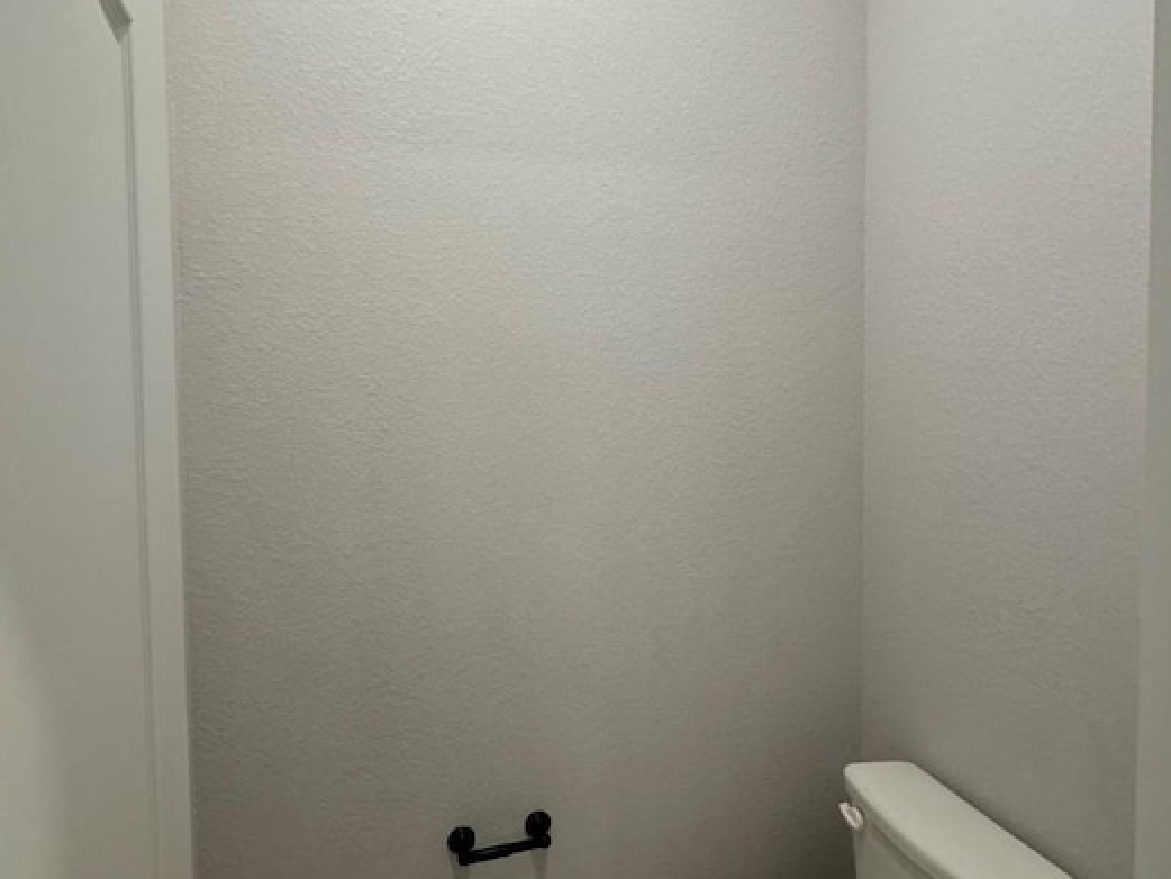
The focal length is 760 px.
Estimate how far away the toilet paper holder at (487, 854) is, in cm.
135.1
